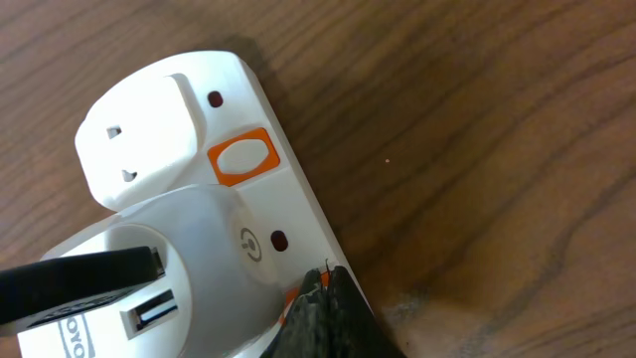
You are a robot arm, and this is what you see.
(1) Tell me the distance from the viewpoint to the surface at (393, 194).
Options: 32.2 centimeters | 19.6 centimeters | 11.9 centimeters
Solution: 11.9 centimeters
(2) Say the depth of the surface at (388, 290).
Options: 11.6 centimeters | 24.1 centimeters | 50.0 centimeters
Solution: 11.6 centimeters
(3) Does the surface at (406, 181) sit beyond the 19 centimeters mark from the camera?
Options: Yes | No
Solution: No
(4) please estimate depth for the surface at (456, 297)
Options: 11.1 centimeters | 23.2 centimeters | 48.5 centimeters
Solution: 11.1 centimeters
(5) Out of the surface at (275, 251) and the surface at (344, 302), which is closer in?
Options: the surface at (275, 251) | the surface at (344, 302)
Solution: the surface at (344, 302)
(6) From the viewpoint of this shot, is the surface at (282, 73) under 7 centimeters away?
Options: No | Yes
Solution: No
